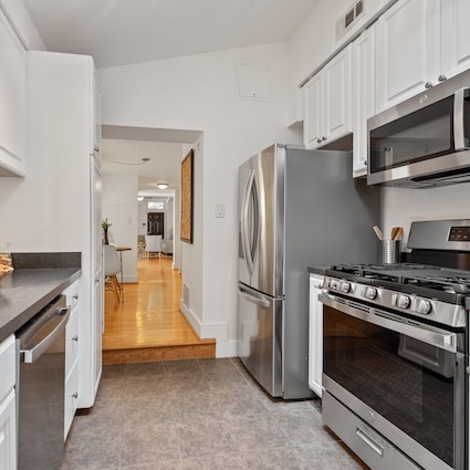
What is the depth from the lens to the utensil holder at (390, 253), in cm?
204.9
